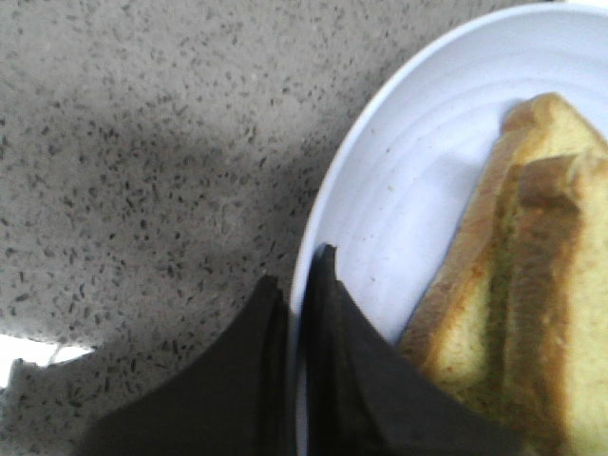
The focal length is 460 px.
How much farther into the scene does point (39, 267) lie than point (408, 379) (centimetres)? Reply in plain English.
Around 6.0 cm deeper.
Verify: point (41, 214) has smaller depth from the camera than the plate at (418, 190). Answer yes or no.
yes
Camera-to-point (80, 317) range (centimetres)? Reply in plain English.
13.6 cm or so.
Does point (14, 144) fall at a range of less than 8 cm from the camera? Answer yes or no.
no
